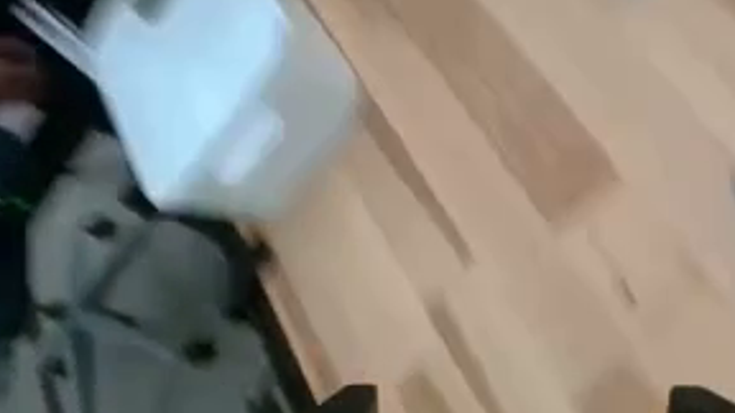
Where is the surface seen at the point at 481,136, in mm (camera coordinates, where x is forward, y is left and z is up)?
(475, -66, 39)

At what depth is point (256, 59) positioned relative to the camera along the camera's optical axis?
0.634 m

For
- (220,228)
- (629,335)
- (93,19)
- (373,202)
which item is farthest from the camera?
(93,19)

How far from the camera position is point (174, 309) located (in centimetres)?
205.2

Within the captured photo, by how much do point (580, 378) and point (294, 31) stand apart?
0.262 meters

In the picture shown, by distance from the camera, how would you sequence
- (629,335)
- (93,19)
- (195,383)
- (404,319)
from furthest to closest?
(195,383) → (93,19) → (404,319) → (629,335)

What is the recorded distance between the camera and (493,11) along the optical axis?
1.608 ft

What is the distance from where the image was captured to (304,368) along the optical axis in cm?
52.6

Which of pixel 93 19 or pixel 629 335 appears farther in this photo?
pixel 93 19

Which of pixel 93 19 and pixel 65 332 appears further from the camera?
pixel 65 332

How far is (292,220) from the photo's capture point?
22.34 inches

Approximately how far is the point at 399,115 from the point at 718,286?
9.16 inches

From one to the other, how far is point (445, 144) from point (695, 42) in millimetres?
154

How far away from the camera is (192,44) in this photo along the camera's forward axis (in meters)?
0.656

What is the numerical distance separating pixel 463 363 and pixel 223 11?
0.344m

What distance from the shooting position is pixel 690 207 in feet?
1.236

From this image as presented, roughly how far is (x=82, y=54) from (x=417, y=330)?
364mm

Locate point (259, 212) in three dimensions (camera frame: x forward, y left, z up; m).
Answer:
(0.563, 0.070, -0.006)

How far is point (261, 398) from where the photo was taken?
0.509 meters

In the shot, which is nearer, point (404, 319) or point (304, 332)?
point (404, 319)

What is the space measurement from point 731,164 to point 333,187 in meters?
0.261

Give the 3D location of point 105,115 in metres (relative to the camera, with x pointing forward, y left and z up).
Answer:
(0.760, 0.227, 0.077)

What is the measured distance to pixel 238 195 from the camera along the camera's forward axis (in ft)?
1.774
